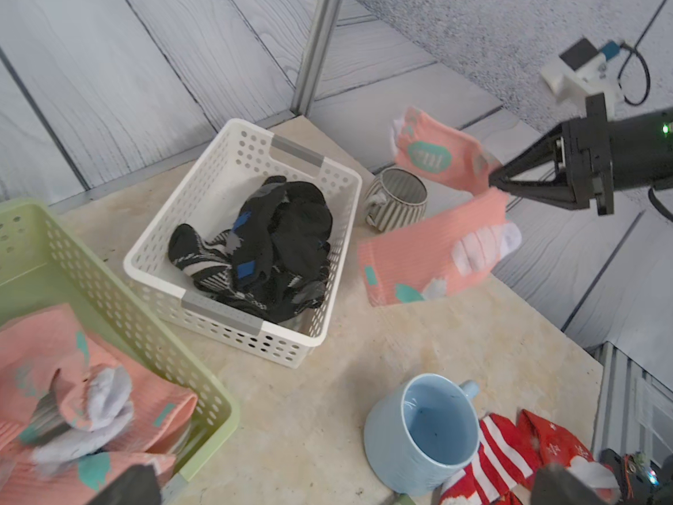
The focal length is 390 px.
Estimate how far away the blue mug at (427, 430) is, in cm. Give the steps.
Physical span ~ 12.3 cm
Opposite edges: (372, 468), (470, 401)
Span in the image = sqrt((470 - 372)**2 + (468 - 401)**2) = 119 px
Distance = focal length * physical span / span in the image = 390 * 12.3 / 119 = 40.3 cm
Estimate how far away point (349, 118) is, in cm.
77.6
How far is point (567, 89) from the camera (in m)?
0.352
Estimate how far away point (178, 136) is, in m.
0.595
